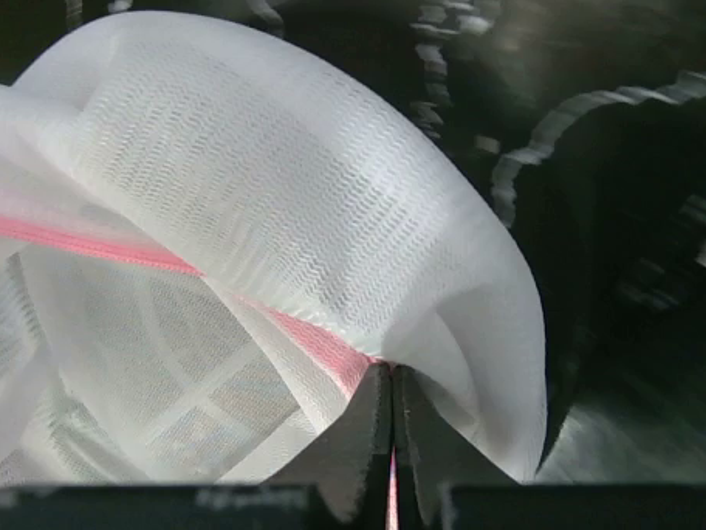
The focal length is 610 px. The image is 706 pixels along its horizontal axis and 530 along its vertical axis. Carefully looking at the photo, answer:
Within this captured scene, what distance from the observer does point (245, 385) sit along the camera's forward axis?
17.6 cm

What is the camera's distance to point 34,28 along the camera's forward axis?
0.625 ft

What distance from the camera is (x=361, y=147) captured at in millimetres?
114

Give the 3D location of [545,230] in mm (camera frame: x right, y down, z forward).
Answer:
(37, -7, 113)

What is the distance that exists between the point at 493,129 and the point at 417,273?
0.030 meters

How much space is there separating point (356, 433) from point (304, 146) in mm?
54

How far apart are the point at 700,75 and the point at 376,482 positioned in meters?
0.076

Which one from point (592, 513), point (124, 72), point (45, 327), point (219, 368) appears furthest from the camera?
point (45, 327)

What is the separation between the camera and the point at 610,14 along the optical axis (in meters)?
0.093

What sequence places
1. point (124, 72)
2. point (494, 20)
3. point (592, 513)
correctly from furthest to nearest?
point (124, 72), point (494, 20), point (592, 513)

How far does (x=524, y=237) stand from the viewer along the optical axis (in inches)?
4.60

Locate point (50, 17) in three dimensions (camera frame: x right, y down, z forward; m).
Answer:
(-0.086, -0.071, 0.184)

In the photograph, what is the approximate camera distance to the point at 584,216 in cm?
10.7

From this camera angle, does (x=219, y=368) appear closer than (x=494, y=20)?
No

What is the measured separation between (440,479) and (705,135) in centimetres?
6.6

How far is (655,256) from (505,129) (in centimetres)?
3.5

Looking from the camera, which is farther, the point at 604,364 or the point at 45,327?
the point at 45,327

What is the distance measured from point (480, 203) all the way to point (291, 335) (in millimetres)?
56

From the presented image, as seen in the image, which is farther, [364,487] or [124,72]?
[124,72]

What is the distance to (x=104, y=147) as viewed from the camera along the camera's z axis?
127 millimetres

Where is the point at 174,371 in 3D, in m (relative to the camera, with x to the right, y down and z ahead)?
(-0.054, 0.032, 0.185)

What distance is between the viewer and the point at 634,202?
10.1 cm

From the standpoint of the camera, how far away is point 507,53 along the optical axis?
0.105m
